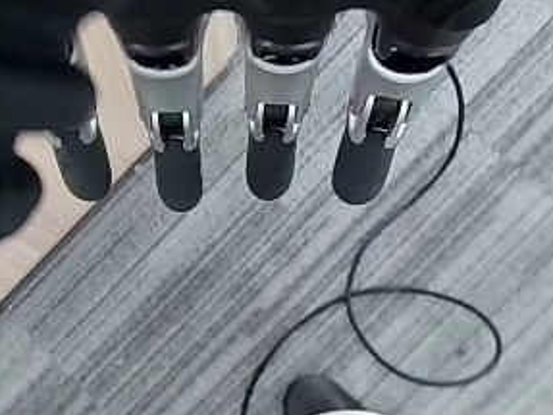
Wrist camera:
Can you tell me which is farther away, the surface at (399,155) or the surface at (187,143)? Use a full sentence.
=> Between the surface at (399,155) and the surface at (187,143), the greater distance from the camera belongs to the surface at (399,155).
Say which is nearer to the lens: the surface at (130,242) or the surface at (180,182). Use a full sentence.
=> Out of the surface at (130,242) and the surface at (180,182), closest to the camera is the surface at (180,182).
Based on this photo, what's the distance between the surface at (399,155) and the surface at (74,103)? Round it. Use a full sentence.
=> A string stretched from the surface at (399,155) to the surface at (74,103) would measure 63 cm.
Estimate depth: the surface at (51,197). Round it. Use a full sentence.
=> From the viewpoint of this photo, the surface at (51,197) is 57 cm away.
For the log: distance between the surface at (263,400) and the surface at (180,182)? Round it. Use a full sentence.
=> The 3D distance between the surface at (263,400) and the surface at (180,182) comes to 46 cm.
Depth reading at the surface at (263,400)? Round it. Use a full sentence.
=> Measured from the camera, the surface at (263,400) is 61 cm away.
